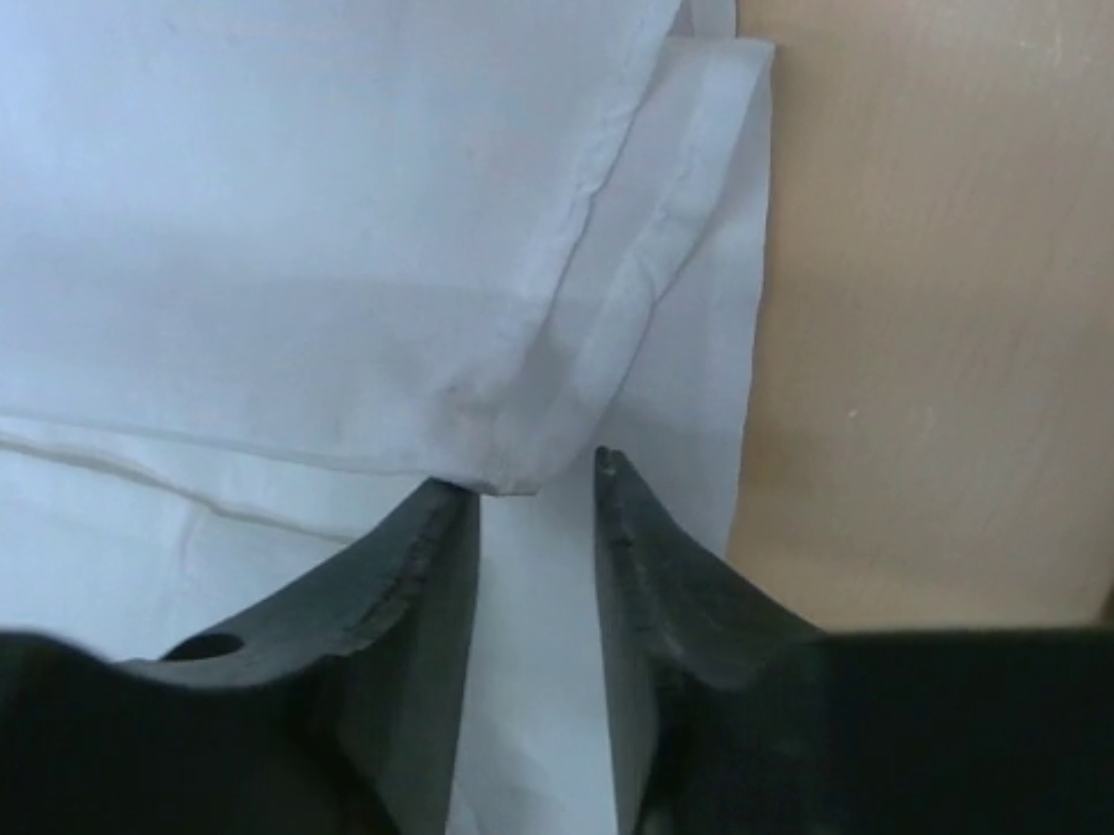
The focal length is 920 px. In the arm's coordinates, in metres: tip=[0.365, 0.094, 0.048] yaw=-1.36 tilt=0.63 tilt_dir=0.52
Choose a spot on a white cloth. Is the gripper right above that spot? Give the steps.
White cloth: pixel (79, 529)
Where the gripper would land: (535, 475)
Offset right in the image ≈ -0.107 m
Offset up in the image ≈ -0.028 m
Image right, in the arm's axes = (cos(yaw), sin(yaw)) = (cos(-1.36), sin(-1.36)) = (0.209, -0.978)
Image up, in the arm's axes = (-sin(yaw), cos(yaw)) = (0.978, 0.209)
Move = offset right * image right + offset up * image up = -0.107 * (0.209, -0.978) + (-0.028) * (0.978, 0.209) = (-0.050, 0.099) m
New position = tip + move = (0.365, 0.094) + (-0.050, 0.099) = (0.315, 0.193) m
Length of the move = sqrt((-0.050)^2 + 0.099^2) = 0.111 m
Lined up (within 0.02 m)? 0.111 >= 0.02, so no
